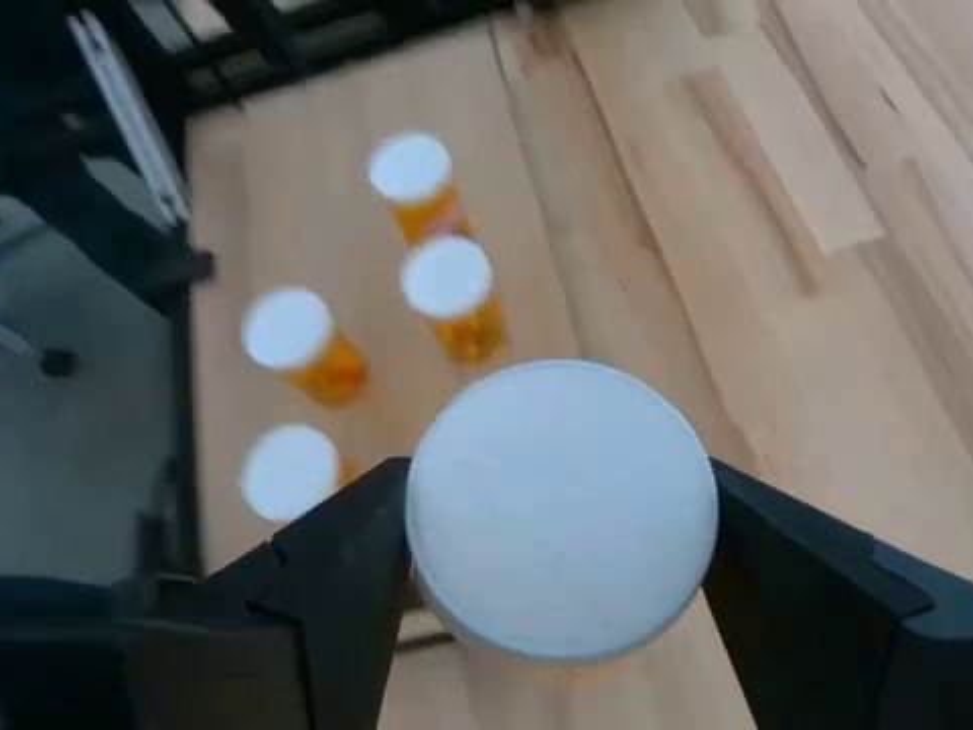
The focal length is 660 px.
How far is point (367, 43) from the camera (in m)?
0.553
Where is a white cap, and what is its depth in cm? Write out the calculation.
Pixel: (562, 485)
Endpoints: (561, 361), (561, 662)
Size in pixels = 662 - 361 = 301 px
Real size ~ 4.2 cm
Distance from the camera = focal length * real size / size in pixels = 660 * 4.2 / 301 = 9.2 cm
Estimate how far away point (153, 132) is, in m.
0.521
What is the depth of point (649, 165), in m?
0.468
